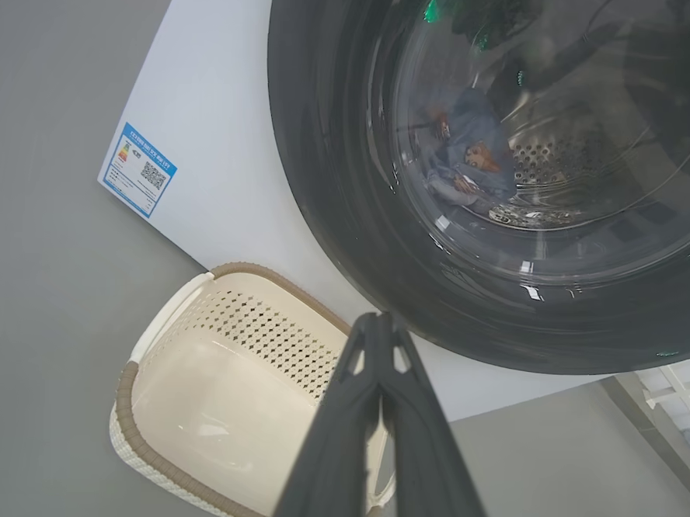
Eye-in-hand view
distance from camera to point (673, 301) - 28.9 cm.
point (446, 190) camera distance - 38.4 cm.
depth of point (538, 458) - 80.4 cm.
